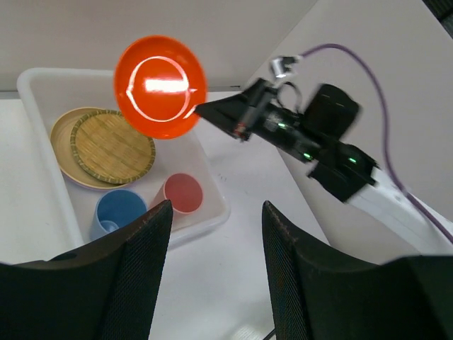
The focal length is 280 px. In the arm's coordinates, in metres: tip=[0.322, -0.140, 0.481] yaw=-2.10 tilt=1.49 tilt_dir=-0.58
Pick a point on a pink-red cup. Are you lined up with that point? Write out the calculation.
Pink-red cup: pixel (180, 188)
Going straight down, the gripper lands at: (82, 310)
Gap right in the picture ≈ 0.110 m
Gap up in the picture ≈ 0.224 m
Picture right, in the arm's axes = (cos(yaw), sin(yaw)) = (cos(-2.10), sin(-2.10)) = (-0.505, -0.863)
Picture up, in the arm's axes = (-sin(yaw), cos(yaw)) = (0.863, -0.505)
Move = gap right × picture right + gap up × picture up = 0.110 × (-0.505, -0.863) + 0.224 × (0.863, -0.505) = (0.138, -0.208) m
Goal = tip + move = (0.322, -0.140) + (0.138, -0.208) = (0.460, -0.348) m
Length of the move = √(0.138² + (-0.208)²) = 0.250 m
Lined up (within 0.02 m)? 0.250 ≥ 0.02, so no
